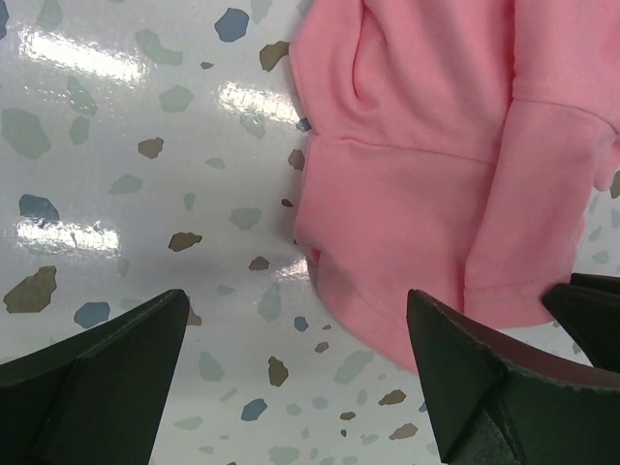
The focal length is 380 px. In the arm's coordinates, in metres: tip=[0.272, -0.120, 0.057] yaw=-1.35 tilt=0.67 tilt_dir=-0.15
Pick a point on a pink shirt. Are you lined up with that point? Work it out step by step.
Pink shirt: at (463, 116)
Where the gripper would land if lowered straight down: (272, 262)
Offset right in the picture ≈ 0.086 m
Offset up in the picture ≈ 0.073 m
Picture right, in the arm's axes = (cos(yaw), sin(yaw)) = (cos(-1.35), sin(-1.35)) = (0.219, -0.976)
Picture up, in the arm's axes = (-sin(yaw), cos(yaw)) = (0.976, 0.219)
Move = offset right × picture right + offset up × picture up = 0.086 × (0.219, -0.976) + 0.073 × (0.976, 0.219) = (0.090, -0.068) m
New position = tip + move = (0.272, -0.120) + (0.090, -0.068) = (0.362, -0.188) m
Distance to move = √(0.090² + (-0.068)²) = 0.113 m
Lined up (within 0.02 m)? 0.113 ≥ 0.02, so no
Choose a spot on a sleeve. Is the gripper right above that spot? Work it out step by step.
Sleeve: at (560, 145)
Where the gripper would land if lowered straight down: (272, 262)
Offset right in the picture ≈ 0.115 m
Offset up in the picture ≈ 0.059 m
Picture right, in the arm's axes = (cos(yaw), sin(yaw)) = (cos(-1.35), sin(-1.35)) = (0.219, -0.976)
Picture up, in the arm's axes = (-sin(yaw), cos(yaw)) = (0.976, 0.219)
Move = offset right × picture right + offset up × picture up = 0.115 × (0.219, -0.976) + 0.059 × (0.976, 0.219) = (0.083, -0.099) m
New position = tip + move = (0.272, -0.120) + (0.083, -0.099) = (0.355, -0.219) m
Distance to move = √(0.083² + (-0.099)²) = 0.129 m
Lined up (within 0.02 m)? 0.129 ≥ 0.02, so no
